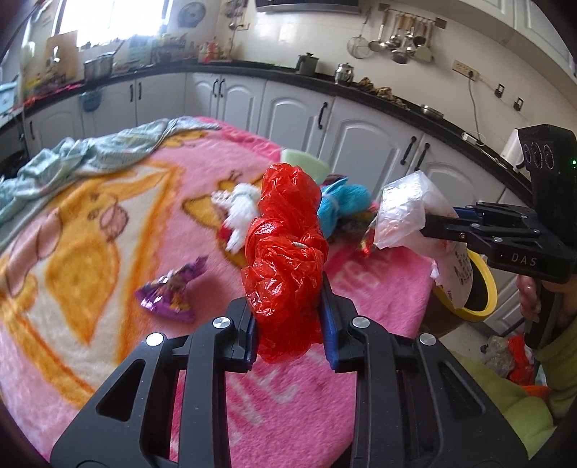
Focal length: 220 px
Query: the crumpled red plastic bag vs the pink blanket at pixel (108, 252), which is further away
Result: the pink blanket
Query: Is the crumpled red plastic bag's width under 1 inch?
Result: no
